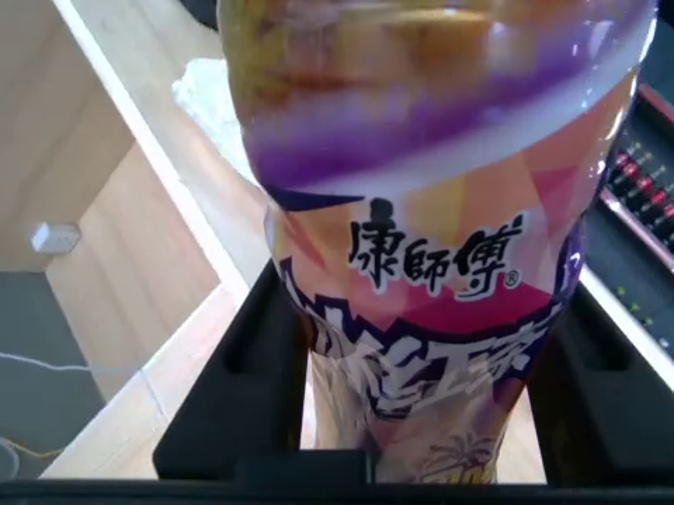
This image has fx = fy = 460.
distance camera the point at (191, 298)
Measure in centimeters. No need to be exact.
It's 114 cm away.
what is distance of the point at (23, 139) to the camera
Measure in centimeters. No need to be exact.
It's roughly 108 cm from the lens.
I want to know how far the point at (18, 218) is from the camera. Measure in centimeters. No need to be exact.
Around 124 cm.
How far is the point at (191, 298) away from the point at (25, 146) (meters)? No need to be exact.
Approximately 0.50 m.
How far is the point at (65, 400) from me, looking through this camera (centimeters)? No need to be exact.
The point at (65, 400) sits about 123 cm away.
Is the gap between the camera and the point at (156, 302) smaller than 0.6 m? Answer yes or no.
No
